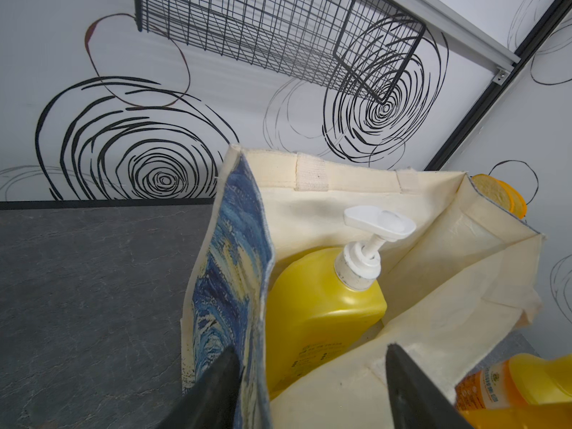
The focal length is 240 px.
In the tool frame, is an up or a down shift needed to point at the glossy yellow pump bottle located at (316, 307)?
Down.
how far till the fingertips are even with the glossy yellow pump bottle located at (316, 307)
0.08 meters.
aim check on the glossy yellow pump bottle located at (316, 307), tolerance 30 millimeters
No.
